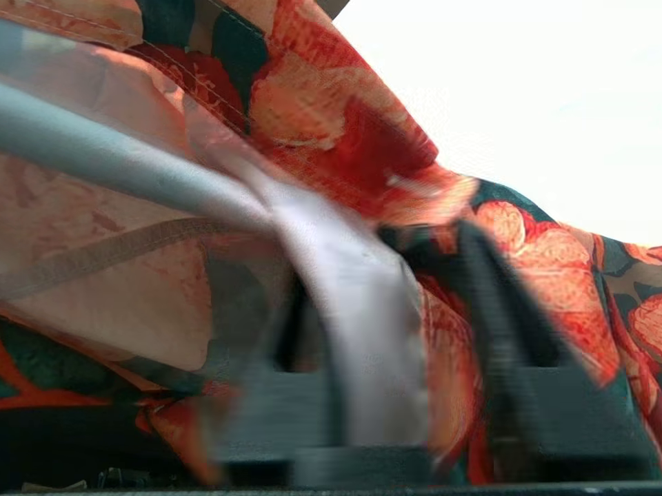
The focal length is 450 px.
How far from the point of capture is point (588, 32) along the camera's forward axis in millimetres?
326

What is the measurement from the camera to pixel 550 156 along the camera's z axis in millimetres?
310

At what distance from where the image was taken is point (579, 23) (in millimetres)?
334

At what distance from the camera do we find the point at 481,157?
34.4 cm

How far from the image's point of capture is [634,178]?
0.262 m

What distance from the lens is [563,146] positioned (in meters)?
0.306

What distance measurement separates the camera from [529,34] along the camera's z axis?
1.188ft

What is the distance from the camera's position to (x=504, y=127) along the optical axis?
1.129ft

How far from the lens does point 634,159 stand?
0.879ft
